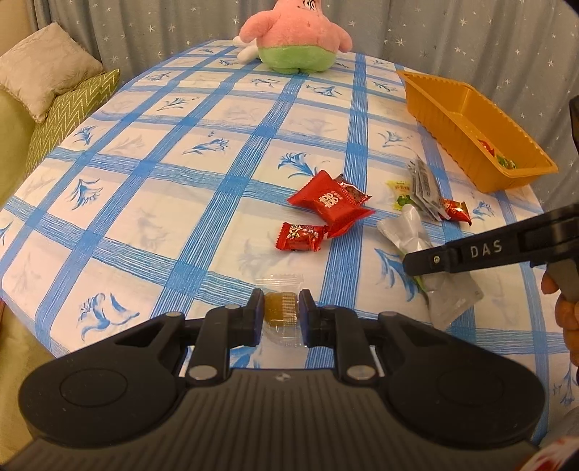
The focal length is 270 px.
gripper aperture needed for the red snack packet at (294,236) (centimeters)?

It's about 2.1 cm across.

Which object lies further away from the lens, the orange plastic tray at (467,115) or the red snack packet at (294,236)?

The orange plastic tray lies farther out.

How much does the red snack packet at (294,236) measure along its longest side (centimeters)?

around 3.6 cm

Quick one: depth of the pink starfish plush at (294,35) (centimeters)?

The camera is 39.7 cm from the pink starfish plush at (294,35).

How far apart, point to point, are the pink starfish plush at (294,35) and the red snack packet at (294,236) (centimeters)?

About 40.0 cm apart.

